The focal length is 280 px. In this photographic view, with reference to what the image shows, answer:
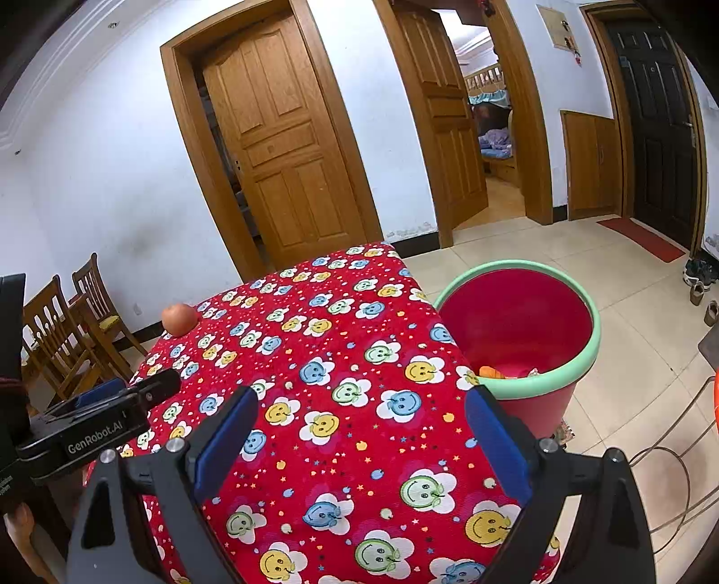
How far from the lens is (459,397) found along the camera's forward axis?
0.216 m

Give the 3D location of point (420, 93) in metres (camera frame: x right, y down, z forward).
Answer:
(0.342, -1.246, 1.178)

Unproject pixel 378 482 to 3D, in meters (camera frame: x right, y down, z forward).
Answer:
(0.013, 0.125, 0.175)

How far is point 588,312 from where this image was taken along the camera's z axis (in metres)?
0.263

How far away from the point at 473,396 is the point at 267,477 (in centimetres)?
19.0

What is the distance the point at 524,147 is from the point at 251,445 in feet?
7.523

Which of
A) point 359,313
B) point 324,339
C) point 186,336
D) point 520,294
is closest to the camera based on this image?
point 324,339

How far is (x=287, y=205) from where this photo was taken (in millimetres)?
1798

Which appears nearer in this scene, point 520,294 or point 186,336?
point 520,294

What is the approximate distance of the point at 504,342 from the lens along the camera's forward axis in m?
0.454

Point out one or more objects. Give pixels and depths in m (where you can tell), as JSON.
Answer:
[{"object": "cable", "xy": [689, 487]}, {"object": "apple", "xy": [179, 318], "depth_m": 0.462}, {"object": "red smiley-flower cloth", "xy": [342, 404], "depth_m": 0.247}]

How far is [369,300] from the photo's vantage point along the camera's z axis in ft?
1.266

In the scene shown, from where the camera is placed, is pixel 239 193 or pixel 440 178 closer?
pixel 440 178

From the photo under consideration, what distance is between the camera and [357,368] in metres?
0.282

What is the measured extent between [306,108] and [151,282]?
1.676m

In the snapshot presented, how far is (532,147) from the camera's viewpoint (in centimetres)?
141.6

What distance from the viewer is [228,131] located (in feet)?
4.877

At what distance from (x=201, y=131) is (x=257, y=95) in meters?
0.449
